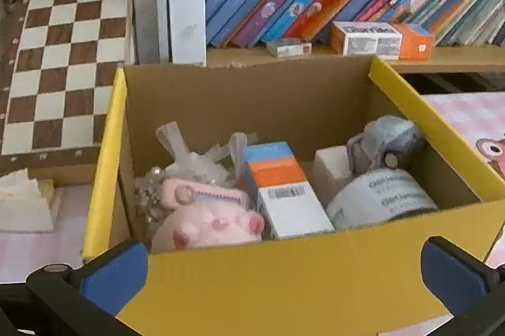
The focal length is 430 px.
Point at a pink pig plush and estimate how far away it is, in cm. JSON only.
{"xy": [215, 230], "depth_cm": 22.5}
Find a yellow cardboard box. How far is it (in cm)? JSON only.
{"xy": [314, 287], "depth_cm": 21.9}
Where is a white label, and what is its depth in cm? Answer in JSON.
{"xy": [379, 201], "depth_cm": 27.6}
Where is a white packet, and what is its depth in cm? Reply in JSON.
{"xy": [15, 201], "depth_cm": 30.9}
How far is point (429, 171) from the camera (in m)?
0.312
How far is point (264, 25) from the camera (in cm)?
57.7
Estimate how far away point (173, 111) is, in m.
0.372
